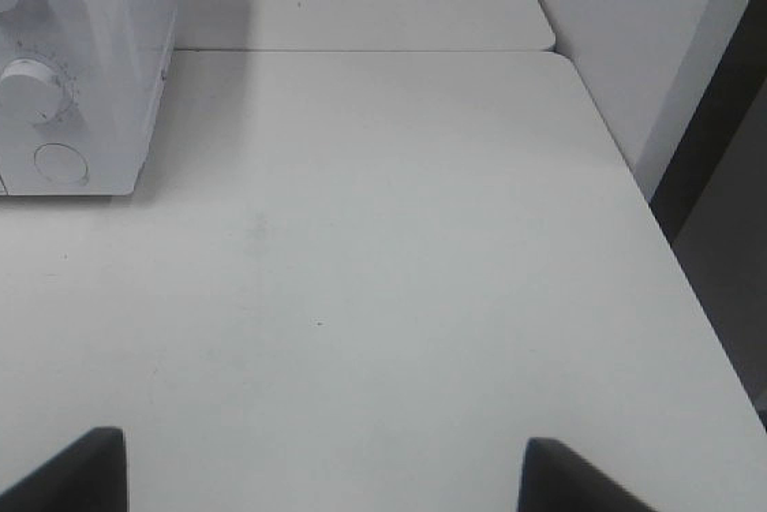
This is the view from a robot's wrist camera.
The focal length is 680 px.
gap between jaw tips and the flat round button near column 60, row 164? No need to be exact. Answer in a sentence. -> That's about 43 centimetres.
